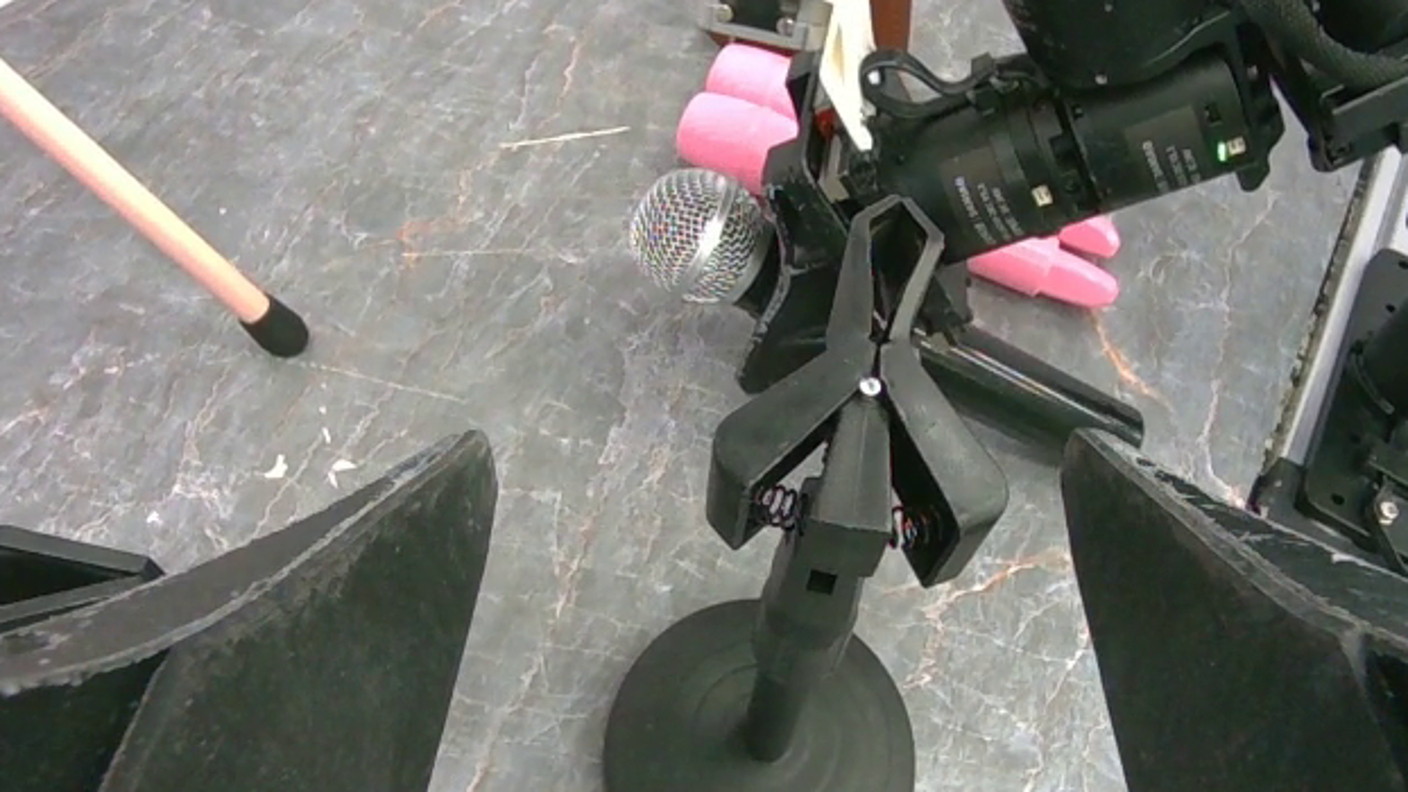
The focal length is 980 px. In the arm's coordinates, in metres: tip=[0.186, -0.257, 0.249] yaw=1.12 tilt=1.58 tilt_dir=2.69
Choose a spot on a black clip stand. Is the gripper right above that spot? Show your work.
Black clip stand: pixel (759, 747)
Spot straight below the gripper: (767, 521)
Error right in the picture: about 0.014 m
Error up in the picture: about 0.022 m (as if seen from straight overhead; perspective puts the point's pixel below the landing spot)
Picture right, in the arm's axes = (cos(yaw), sin(yaw)) = (cos(1.12), sin(1.12)) = (0.436, 0.900)
Picture up, in the arm's axes = (-sin(yaw), cos(yaw)) = (-0.900, 0.436)
Move = error right * picture right + error up * picture up = 0.014 * (0.436, 0.900) + 0.022 * (-0.900, 0.436) = (-0.014, 0.022) m
Target = tip + move = (0.186, -0.257) + (-0.014, 0.022) = (0.172, -0.235) m
Distance to move = sqrt((-0.014)^2 + 0.022^2) = 0.026 m
Lined up (within 0.02 m)? 0.026 >= 0.02, so no
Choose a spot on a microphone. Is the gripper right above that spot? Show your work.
Microphone: pixel (707, 245)
Spot straight below the gripper: (767, 521)
Error right in the picture: about -0.014 m
Error up in the picture: about 0.167 m
Picture right, in the arm's axes = (cos(yaw), sin(yaw)) = (cos(1.12), sin(1.12)) = (0.436, 0.900)
Picture up, in the arm's axes = (-sin(yaw), cos(yaw)) = (-0.900, 0.436)
Move = error right * picture right + error up * picture up = -0.014 * (0.436, 0.900) + 0.167 * (-0.900, 0.436) = (-0.156, 0.060) m
Target = tip + move = (0.186, -0.257) + (-0.156, 0.060) = (0.030, -0.197) m
Distance to move = sqrt((-0.156)^2 + 0.060^2) = 0.167 m
Lined up (within 0.02 m)? 0.167 >= 0.02, so no
